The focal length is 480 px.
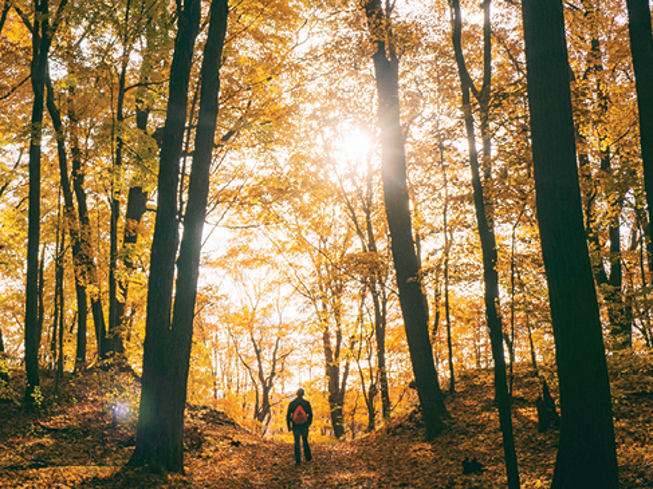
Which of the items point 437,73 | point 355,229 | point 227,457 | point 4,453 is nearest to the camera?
point 4,453

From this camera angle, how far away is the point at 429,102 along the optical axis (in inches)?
539

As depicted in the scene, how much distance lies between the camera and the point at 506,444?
5460 millimetres

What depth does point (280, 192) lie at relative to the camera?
13964mm

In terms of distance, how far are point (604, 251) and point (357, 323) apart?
8153 millimetres

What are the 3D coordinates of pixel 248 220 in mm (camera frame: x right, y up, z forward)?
(-2572, 790, 15536)

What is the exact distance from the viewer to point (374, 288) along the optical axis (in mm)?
14706

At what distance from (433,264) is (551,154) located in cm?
471

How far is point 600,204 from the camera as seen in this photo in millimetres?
12122

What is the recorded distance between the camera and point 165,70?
12.2 meters

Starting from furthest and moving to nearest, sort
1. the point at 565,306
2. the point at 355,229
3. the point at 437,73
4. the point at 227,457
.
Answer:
the point at 355,229 > the point at 437,73 > the point at 227,457 > the point at 565,306

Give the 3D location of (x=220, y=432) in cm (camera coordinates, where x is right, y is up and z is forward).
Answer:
(-285, -502, 1263)

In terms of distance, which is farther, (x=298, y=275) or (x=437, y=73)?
(x=298, y=275)

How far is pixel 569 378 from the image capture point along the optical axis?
16.4 feet

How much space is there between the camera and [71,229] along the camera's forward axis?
36.5ft

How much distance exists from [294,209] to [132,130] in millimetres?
5507

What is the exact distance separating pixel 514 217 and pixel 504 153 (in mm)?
1167

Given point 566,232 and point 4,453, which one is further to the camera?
point 4,453

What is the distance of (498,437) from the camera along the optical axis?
8912mm

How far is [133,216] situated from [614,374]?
1297 centimetres

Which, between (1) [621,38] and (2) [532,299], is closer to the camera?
(2) [532,299]

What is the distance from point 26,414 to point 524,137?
37.1 feet

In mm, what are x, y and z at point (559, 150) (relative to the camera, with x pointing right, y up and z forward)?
(2463, 997, 5257)
